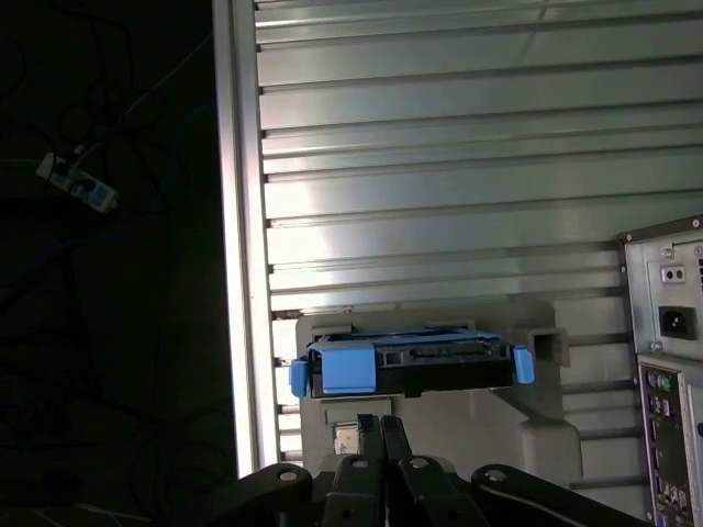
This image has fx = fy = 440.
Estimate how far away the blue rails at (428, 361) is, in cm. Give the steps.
True span ≈ 11.5 cm
Opposite edges: (290, 371), (531, 354)
Span in the image = √((531 - 290)² + (371 - 354)²) = 242 px
Distance = focal length · true span / span in the image = 440 · 11.5 / 242 = 20.9 cm
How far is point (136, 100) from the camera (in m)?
1.24
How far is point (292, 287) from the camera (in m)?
0.38
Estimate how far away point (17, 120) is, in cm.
123.0
